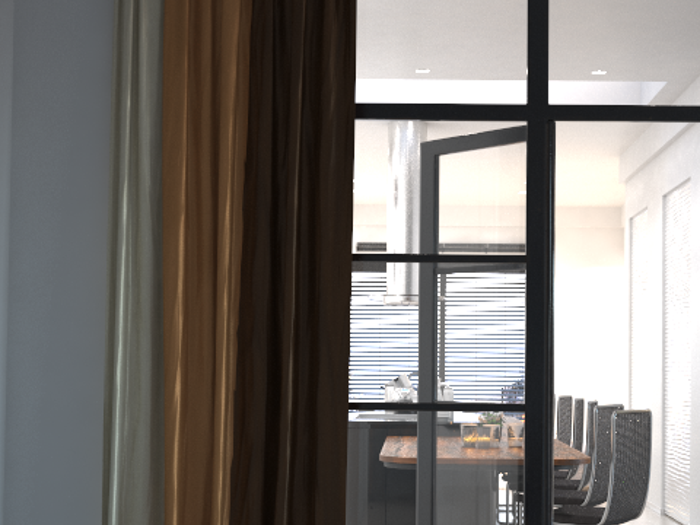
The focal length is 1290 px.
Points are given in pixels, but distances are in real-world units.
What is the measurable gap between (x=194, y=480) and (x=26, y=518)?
1.92ft

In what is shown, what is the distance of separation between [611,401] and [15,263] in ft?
43.9

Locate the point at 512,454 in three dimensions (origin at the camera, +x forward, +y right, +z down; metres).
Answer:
(4.41, 0.56, 0.66)

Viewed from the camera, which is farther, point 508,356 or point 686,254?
point 686,254

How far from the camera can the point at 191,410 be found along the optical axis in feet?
13.7

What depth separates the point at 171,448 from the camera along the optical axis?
13.4 ft

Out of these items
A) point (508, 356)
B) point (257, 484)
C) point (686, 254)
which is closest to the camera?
point (257, 484)

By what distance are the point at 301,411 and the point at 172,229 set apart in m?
0.72

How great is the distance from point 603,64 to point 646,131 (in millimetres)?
7154

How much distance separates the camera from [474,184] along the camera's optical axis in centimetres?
449

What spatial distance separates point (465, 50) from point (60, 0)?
1378 mm

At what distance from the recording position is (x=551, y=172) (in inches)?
176

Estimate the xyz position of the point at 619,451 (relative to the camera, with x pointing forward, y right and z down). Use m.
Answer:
(6.65, 1.40, 0.98)

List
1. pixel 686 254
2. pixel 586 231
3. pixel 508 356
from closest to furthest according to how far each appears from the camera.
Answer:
pixel 508 356 → pixel 686 254 → pixel 586 231

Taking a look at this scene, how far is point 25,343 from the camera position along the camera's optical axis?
14.1 ft

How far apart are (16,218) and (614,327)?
13.4 m

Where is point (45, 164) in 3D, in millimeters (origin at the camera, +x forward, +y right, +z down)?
(4343, -1004, -324)

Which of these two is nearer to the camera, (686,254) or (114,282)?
(114,282)

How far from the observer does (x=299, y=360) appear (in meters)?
4.14

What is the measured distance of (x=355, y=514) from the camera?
4416 millimetres

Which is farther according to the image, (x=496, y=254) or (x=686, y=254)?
(x=686, y=254)

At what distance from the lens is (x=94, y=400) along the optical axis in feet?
14.0

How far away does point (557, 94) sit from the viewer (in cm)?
450
